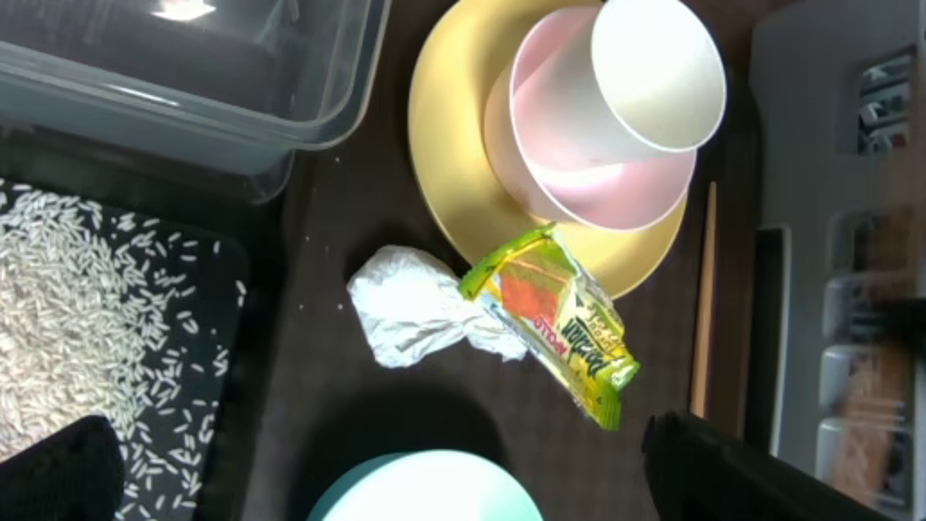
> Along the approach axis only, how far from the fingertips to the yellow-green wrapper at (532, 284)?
roughly 17.1 cm
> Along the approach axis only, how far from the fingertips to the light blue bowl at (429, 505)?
roughly 12.0 cm
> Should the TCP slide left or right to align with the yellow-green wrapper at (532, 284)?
right
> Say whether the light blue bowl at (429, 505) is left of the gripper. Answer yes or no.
no
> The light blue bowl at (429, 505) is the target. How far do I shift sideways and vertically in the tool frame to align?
right: 2.4 cm; down: 16.2 cm
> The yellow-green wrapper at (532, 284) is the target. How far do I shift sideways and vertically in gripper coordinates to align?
right: 7.3 cm; down: 7.1 cm
